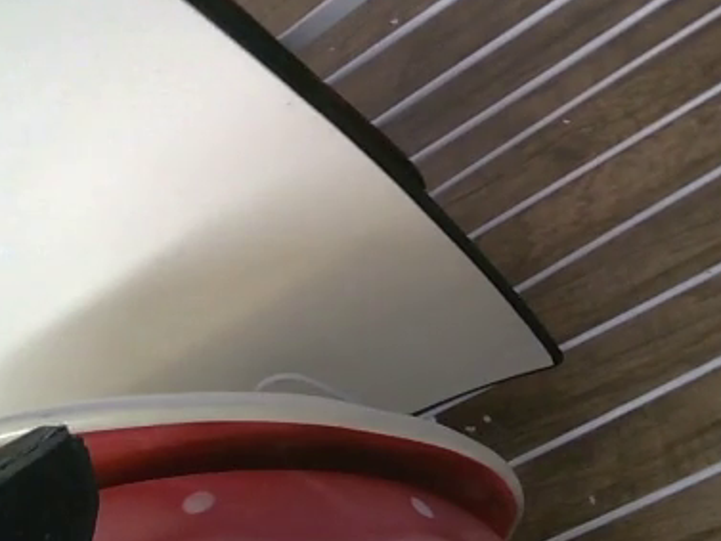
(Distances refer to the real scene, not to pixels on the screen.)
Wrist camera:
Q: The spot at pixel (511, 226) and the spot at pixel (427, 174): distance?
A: About 5.6 centimeters
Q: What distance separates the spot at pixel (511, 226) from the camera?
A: About 33.0 centimeters
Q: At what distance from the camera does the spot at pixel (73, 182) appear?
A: About 20.2 centimeters
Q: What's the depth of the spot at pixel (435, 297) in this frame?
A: About 24.9 centimeters
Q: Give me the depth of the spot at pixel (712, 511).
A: About 25.5 centimeters
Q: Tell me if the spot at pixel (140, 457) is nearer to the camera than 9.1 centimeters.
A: Nope
